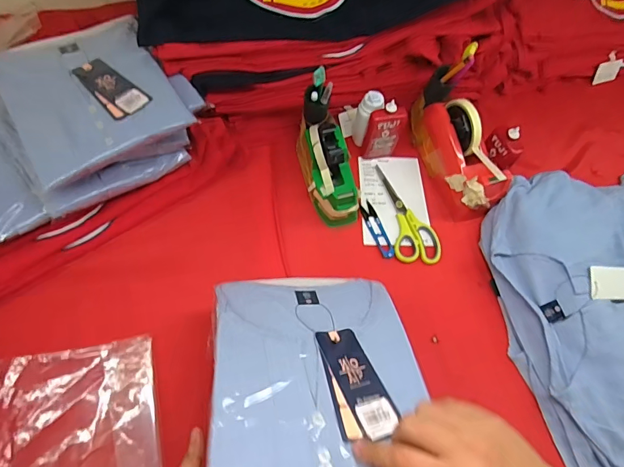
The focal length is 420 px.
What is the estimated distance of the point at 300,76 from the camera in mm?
689

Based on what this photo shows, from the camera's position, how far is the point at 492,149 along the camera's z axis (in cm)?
66.4

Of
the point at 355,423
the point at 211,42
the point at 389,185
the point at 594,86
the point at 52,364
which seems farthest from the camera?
the point at 594,86

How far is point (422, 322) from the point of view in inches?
24.09

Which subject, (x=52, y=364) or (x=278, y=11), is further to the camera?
(x=278, y=11)

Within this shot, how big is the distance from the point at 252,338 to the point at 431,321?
0.295 metres

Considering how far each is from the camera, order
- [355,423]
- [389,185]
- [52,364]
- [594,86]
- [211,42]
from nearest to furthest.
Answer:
[355,423], [52,364], [211,42], [389,185], [594,86]

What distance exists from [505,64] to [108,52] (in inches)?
26.12

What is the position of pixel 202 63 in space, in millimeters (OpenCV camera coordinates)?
(-167, -260, 645)

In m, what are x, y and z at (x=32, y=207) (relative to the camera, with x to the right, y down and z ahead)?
(-0.391, -0.036, 0.592)

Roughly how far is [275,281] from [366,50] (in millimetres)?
404

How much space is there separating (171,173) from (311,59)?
0.947 feet

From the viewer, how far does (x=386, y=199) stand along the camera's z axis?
69.5 centimetres

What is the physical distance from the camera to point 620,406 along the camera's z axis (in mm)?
542

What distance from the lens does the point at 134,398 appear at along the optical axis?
1.779ft

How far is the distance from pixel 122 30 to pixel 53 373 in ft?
1.695

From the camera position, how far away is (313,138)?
639mm

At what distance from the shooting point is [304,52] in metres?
0.674

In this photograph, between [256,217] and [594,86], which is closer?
[256,217]

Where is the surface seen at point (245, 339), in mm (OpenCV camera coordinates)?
(-68, 108, 433)

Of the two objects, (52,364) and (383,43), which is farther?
(383,43)

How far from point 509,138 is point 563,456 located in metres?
0.439

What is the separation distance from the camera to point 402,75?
2.318 feet
